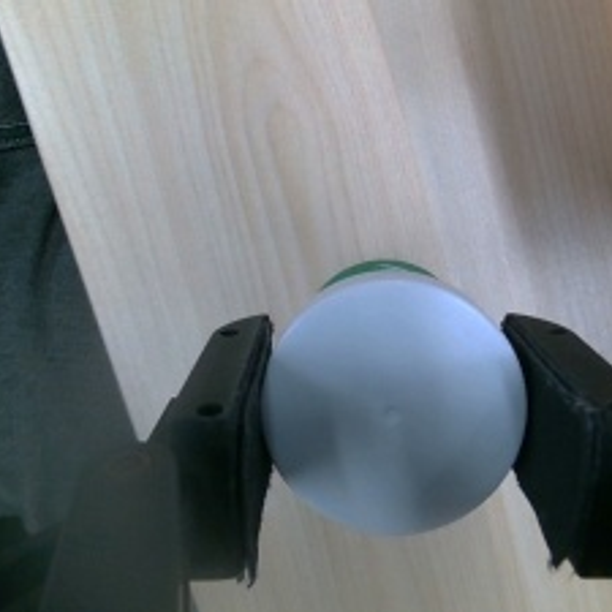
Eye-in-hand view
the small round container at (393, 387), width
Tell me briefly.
The small round container at (393, 387): about 37 mm.
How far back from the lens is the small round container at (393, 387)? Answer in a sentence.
The camera is 83 mm from the small round container at (393, 387).
